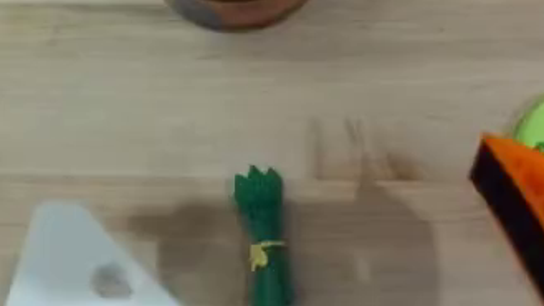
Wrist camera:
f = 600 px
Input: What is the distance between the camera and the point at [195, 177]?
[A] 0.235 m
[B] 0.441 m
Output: B
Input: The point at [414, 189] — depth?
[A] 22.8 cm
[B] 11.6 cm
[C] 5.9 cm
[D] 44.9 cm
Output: D
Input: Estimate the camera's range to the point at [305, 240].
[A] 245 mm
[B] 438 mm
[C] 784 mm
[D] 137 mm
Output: B
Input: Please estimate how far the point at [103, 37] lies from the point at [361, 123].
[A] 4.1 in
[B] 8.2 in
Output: B
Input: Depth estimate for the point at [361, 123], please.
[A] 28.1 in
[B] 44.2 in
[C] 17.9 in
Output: C
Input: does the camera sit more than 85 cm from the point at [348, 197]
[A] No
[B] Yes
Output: A
